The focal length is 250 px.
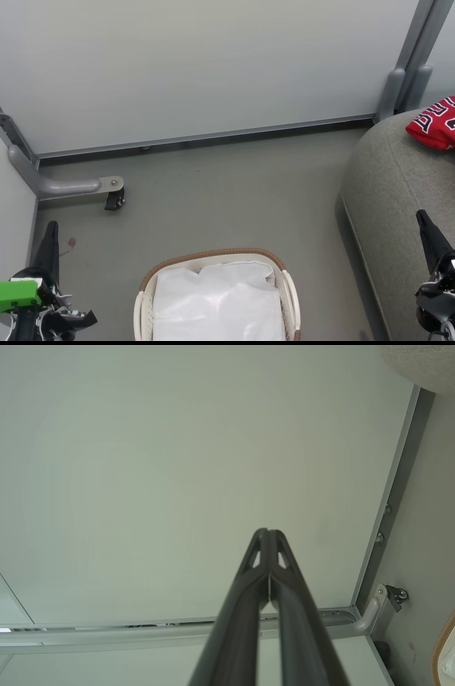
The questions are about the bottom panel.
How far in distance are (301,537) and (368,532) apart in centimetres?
21.4

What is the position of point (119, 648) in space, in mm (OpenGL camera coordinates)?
(-333, -412, -797)

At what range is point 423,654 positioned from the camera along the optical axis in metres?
0.594

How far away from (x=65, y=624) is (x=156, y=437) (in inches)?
30.59

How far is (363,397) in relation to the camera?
53.9 cm

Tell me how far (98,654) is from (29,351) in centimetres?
79.9

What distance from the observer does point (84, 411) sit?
1.927 feet

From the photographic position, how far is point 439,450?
0.531 metres

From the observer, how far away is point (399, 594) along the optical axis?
0.654 m

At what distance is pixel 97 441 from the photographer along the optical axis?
0.619 m

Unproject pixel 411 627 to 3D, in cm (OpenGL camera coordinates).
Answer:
(53.6, -32.8, -64.3)

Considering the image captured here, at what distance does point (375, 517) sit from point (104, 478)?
2.511 feet

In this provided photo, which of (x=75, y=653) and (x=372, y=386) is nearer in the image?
(x=372, y=386)

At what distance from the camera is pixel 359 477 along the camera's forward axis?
0.635 metres

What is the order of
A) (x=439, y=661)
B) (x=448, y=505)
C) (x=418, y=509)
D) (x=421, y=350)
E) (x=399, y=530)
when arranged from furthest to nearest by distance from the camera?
(x=399, y=530)
(x=418, y=509)
(x=448, y=505)
(x=439, y=661)
(x=421, y=350)

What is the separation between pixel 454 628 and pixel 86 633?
38.60 inches

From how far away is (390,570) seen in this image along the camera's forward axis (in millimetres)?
746

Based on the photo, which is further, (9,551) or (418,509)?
(9,551)

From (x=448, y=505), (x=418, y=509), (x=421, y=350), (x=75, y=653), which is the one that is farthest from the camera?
(x=75, y=653)

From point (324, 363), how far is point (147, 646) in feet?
3.020

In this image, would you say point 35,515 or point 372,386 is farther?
point 35,515

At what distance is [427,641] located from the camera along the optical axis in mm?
578

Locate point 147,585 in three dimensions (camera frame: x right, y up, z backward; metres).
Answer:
(-0.258, -0.228, -0.840)
